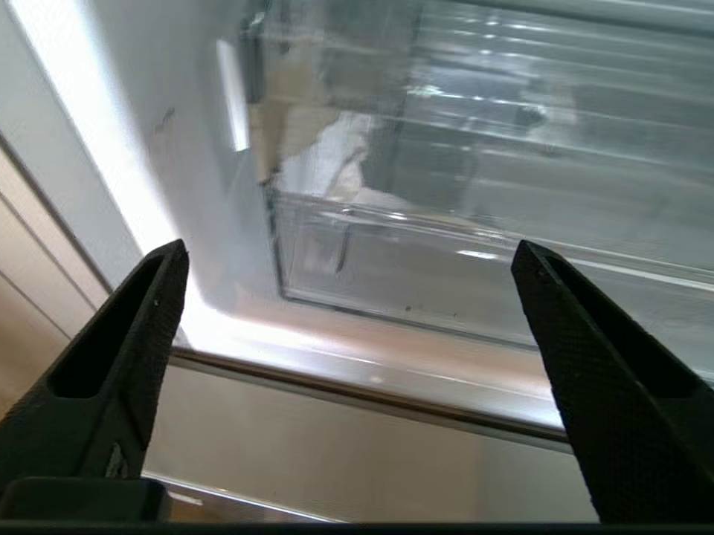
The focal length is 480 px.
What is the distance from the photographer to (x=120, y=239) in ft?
0.616

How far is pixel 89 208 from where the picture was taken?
0.172m

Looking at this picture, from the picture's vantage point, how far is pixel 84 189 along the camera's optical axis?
164 millimetres

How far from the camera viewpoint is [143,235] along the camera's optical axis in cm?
18.5

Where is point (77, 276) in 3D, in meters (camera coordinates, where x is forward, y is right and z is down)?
(0.254, -0.157, 0.005)

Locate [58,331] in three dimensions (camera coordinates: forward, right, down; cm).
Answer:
(34.6, -23.0, 5.0)

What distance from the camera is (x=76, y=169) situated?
0.513 ft

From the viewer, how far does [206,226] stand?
0.197 metres

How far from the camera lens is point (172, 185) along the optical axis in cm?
17.0

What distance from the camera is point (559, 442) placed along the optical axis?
0.261 metres

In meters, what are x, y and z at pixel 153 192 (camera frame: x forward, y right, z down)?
(0.166, -0.073, -0.027)

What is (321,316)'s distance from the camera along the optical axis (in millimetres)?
226
